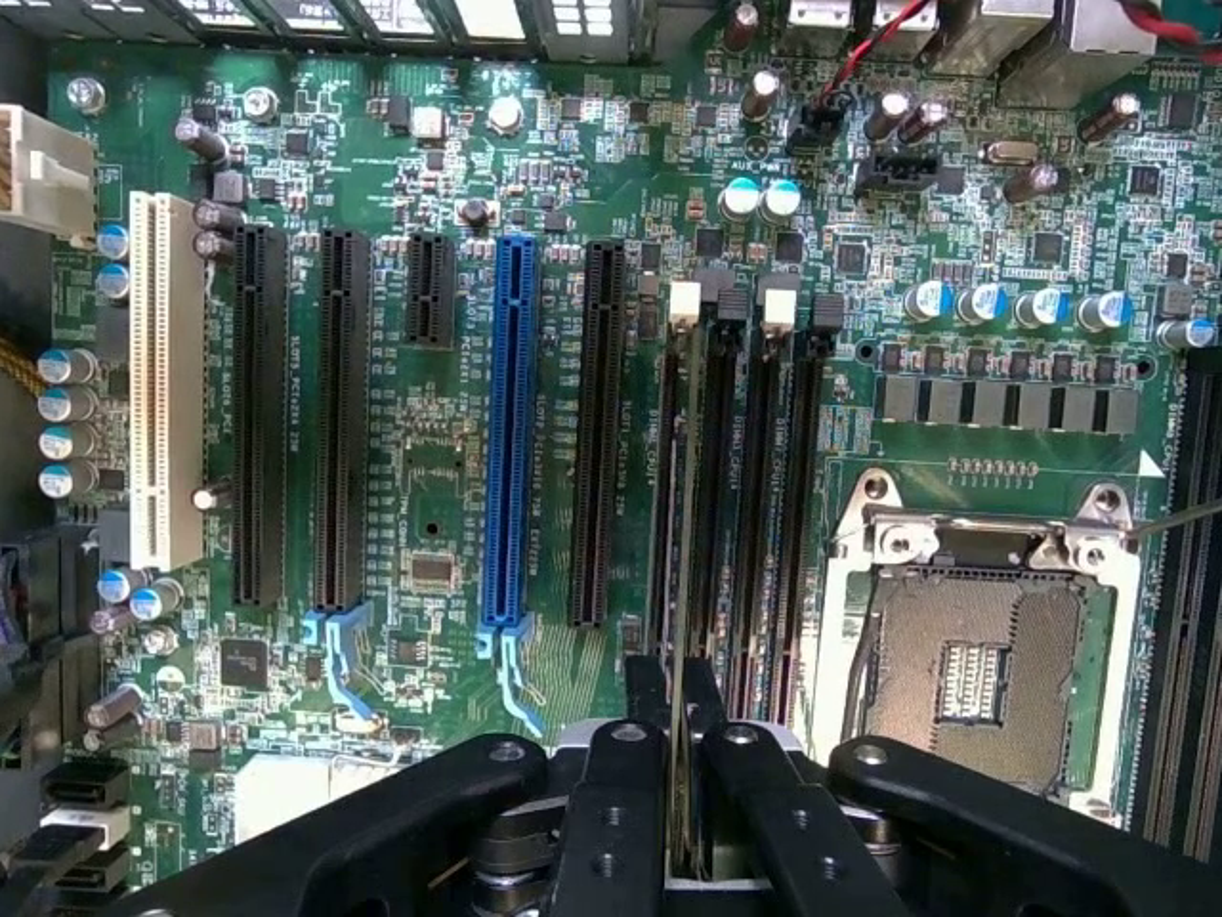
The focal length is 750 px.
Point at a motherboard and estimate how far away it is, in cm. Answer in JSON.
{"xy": [493, 381], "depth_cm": 17.4}
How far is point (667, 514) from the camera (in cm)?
18.2
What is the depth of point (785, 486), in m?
0.180
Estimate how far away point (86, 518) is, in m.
0.186
